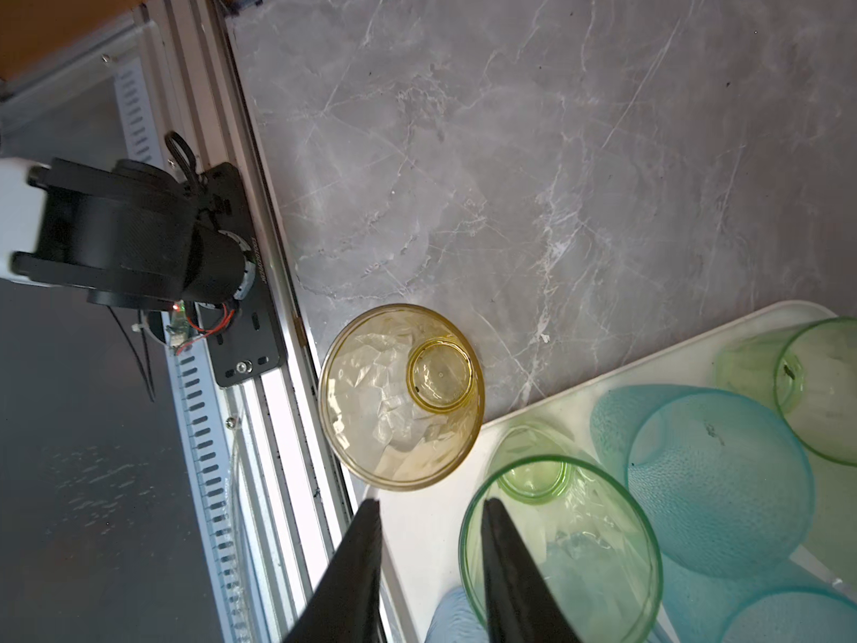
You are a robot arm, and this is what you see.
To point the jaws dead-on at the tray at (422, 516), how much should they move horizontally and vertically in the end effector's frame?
0.9 cm to the left, 19.1 cm down

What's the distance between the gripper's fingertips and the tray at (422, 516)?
about 23.4 cm

